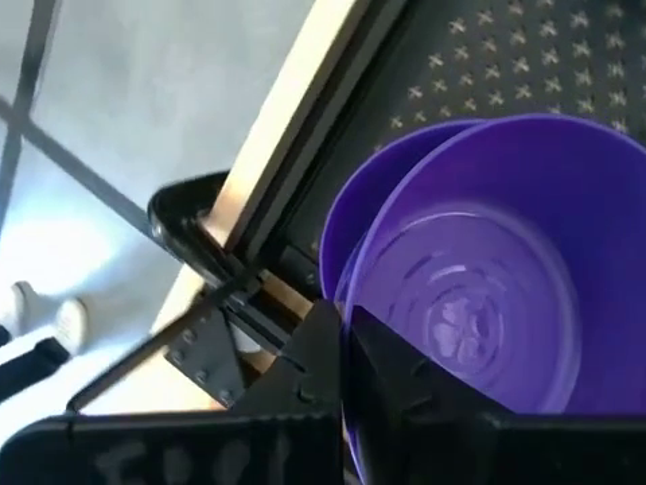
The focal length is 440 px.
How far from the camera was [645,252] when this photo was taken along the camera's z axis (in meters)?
0.140

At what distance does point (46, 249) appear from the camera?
1526 millimetres

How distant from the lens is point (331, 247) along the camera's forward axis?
7.53 inches

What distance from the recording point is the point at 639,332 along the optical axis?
14.5cm

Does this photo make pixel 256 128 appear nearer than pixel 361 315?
No

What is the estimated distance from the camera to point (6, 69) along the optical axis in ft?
4.436

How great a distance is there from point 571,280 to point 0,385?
181.4cm

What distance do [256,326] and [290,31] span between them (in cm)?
95.0

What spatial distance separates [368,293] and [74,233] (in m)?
1.572

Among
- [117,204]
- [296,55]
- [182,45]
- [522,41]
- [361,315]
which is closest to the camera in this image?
[361,315]

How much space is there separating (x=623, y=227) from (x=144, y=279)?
144.1 cm

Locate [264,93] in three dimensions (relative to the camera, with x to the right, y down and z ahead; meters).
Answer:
(-0.148, -0.373, 1.089)

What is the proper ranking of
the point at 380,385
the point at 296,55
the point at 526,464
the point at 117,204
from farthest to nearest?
1. the point at 117,204
2. the point at 296,55
3. the point at 380,385
4. the point at 526,464

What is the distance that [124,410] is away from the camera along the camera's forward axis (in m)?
0.329

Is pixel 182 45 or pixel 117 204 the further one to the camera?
pixel 117 204

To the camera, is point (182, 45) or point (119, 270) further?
point (119, 270)

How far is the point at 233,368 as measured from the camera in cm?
26.4

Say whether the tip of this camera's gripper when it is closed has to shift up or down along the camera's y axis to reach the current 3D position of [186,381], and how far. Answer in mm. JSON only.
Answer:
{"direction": "down", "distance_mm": 74}

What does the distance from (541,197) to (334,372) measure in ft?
0.356

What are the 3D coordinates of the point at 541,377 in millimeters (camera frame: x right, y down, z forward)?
(77, 48, 156)

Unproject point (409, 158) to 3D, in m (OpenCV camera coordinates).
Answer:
(0.034, -0.034, 0.176)

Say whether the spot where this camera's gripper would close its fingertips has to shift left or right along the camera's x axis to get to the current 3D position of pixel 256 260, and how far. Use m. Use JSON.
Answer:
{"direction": "left", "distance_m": 0.043}

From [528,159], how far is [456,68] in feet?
0.275

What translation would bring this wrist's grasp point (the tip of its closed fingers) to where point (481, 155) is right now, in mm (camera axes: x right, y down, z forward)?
(40, -45, 18)

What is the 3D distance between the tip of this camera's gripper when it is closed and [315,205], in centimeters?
13.4

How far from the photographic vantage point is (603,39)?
0.584 feet

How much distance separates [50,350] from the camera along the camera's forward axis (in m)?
1.526
